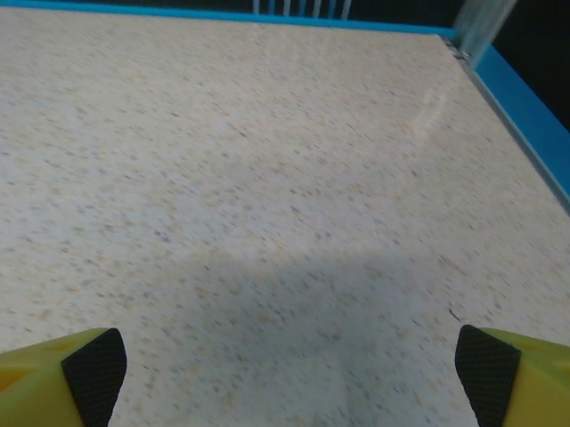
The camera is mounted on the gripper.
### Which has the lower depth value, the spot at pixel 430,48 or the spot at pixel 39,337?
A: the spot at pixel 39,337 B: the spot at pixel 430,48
A

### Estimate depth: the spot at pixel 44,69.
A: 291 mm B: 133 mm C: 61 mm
A

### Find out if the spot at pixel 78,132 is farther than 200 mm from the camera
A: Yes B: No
A

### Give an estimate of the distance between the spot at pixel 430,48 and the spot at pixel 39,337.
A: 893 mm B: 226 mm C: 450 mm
C

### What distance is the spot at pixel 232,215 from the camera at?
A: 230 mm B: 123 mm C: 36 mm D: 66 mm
A

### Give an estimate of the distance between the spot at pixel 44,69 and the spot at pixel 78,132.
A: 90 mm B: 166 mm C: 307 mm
A

